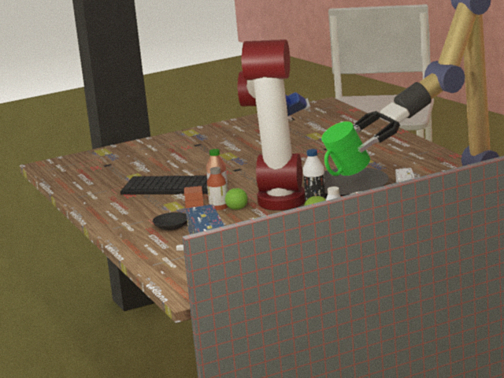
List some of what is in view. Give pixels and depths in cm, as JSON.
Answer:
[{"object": "mug", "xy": [344, 150], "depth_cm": 337.5}, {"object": "bottle", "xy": [313, 176], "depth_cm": 373.1}]

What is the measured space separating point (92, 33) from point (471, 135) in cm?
157.7

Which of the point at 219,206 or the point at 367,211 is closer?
the point at 367,211

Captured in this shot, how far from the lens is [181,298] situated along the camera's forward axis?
3.27 m

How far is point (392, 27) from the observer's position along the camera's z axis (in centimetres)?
562.4

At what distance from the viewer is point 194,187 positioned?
152.92 inches

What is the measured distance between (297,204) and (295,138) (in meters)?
0.64

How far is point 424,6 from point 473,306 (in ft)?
7.98

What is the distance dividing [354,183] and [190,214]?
0.56 meters

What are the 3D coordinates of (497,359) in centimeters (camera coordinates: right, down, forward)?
(63.8, 44.3, 346.6)

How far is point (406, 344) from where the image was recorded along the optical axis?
332.6cm

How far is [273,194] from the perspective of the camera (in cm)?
380.2

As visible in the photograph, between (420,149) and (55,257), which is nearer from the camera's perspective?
(420,149)

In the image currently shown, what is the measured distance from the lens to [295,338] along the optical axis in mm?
3178

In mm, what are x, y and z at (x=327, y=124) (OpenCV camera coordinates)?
(255, -217, 4512)

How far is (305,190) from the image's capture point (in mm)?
3761

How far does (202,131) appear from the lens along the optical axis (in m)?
4.57

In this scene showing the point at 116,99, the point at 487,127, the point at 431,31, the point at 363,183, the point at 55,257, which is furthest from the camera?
the point at 431,31
